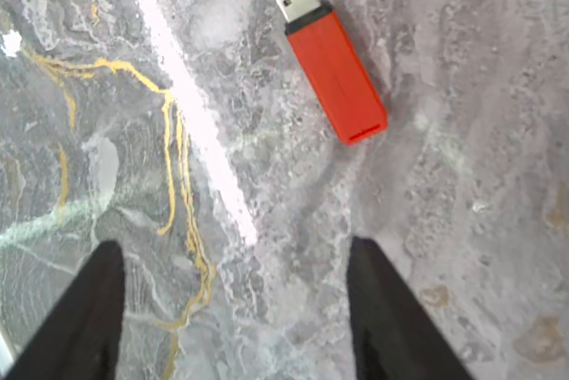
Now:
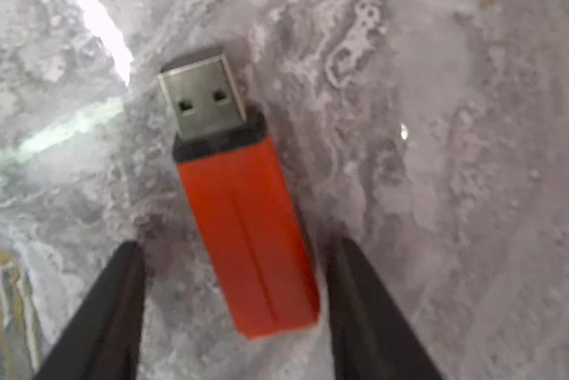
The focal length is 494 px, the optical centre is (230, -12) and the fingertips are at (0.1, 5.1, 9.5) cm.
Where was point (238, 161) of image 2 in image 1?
[321, 27]
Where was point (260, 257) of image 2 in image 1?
[342, 84]
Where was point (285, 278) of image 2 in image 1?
[360, 97]
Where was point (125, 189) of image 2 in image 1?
[249, 53]
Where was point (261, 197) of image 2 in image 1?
[337, 48]
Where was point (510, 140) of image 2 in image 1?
[477, 26]
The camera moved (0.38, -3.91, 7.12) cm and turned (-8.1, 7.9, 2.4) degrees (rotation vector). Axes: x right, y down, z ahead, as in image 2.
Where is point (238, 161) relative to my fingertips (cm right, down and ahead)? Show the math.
In image 1: (321, 27)
Lens distortion: small
With the camera's turn undone = (321, 27) rotated by (8.1, -7.9, -2.4) degrees = (252, -45)
Disparity in y = -45 - 161 = -206 px
Pixels from centre = -45 - (-12) = -33 px
Depth = (focal length * move down - pixels from centre * move ahead) / disparity = (494 * (-3.91) - (-33) * 7.12) / (-206) = (-1931.54 - (-234.96)) / (-206) = -1696.58 / (-206) = 8.2 cm
Right of the camera ≈ 0.1 cm
Down from the camera ≈ 2.7 cm
Offset = (right, down, depth) - fingertips = (0.1, 2.7, 8.2) - (0.1, 5.1, 9.5) = (0.0, -2.4, -1.3) cm
Is that point where the fingertips would close? no
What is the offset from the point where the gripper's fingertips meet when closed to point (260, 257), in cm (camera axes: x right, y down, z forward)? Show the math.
In image 1: (342, 84)
Lens distortion: small
With the camera's turn undone = (342, 84) rotated by (8.1, -7.9, -2.4) degrees = (273, 8)
Disparity in y = 8 - 257 = -249 px
Pixels from centre = 8 - (-12) = 20 px
Depth = (focal length * move down - pixels from centre * move ahead) / disparity = (494 * (-3.91) - 20 * 7.12) / (-249) = (-1931.54 - 142.4) / (-249) = -2073.94 / (-249) = 8.3 cm
Right of the camera ≈ 0.5 cm
Down from the camera ≈ 4.2 cm
Offset = (right, down, depth) - fingertips = (0.5, 4.2, 8.3) - (0.1, 5.1, 9.5) = (0.4, -0.9, -1.2) cm
Is that point where the fingertips would close? maybe
